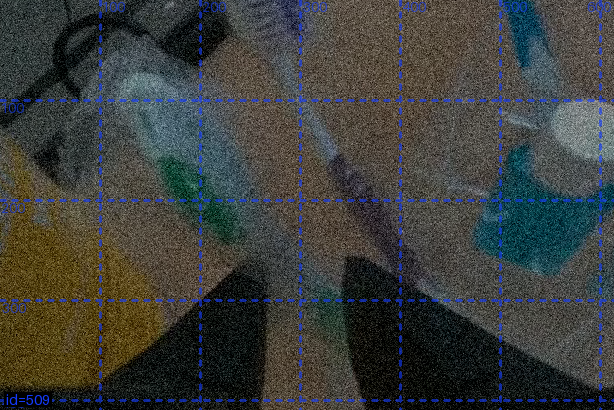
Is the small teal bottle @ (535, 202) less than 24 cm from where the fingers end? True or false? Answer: True.
